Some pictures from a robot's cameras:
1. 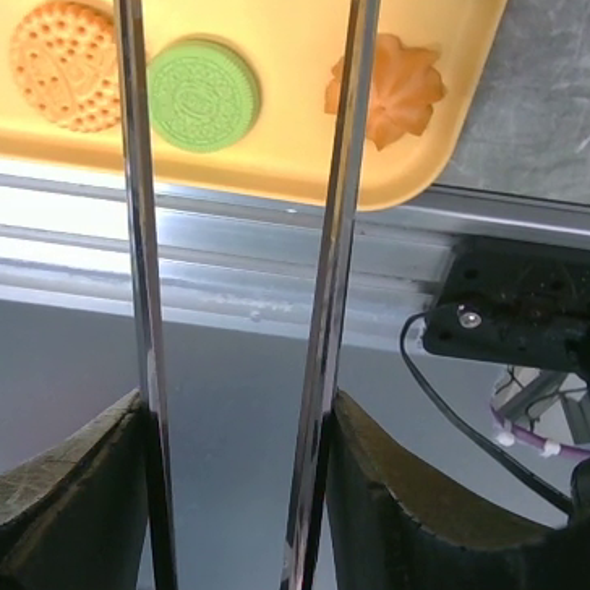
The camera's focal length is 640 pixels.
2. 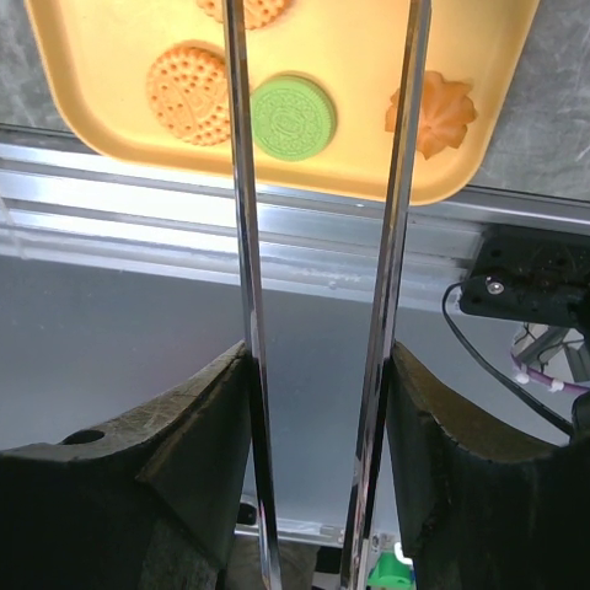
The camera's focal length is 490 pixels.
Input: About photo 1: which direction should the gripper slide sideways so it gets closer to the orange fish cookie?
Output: Left
